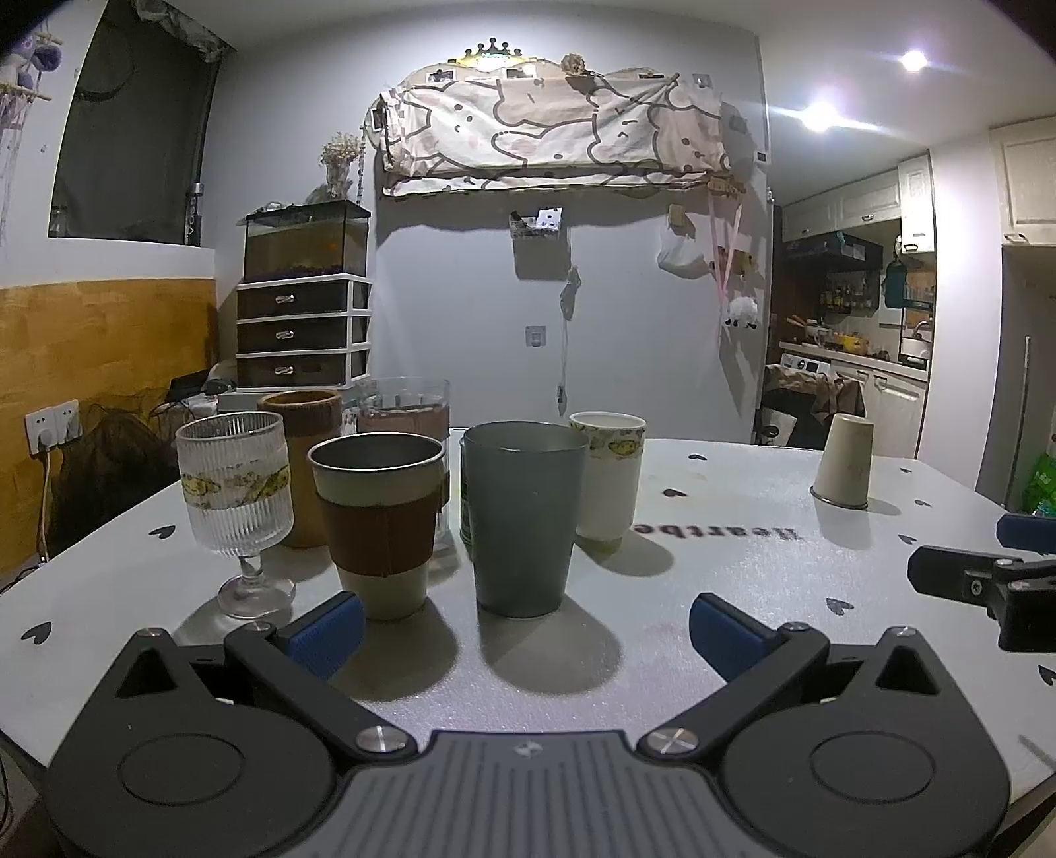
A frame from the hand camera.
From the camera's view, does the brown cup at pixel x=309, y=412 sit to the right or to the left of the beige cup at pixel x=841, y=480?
left
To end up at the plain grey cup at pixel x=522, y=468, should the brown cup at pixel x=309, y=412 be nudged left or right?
right
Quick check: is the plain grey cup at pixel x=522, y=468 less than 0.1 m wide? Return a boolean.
True
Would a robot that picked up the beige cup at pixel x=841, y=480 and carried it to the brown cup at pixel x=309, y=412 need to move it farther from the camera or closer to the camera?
closer
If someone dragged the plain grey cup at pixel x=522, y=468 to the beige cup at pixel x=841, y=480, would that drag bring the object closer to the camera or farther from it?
farther
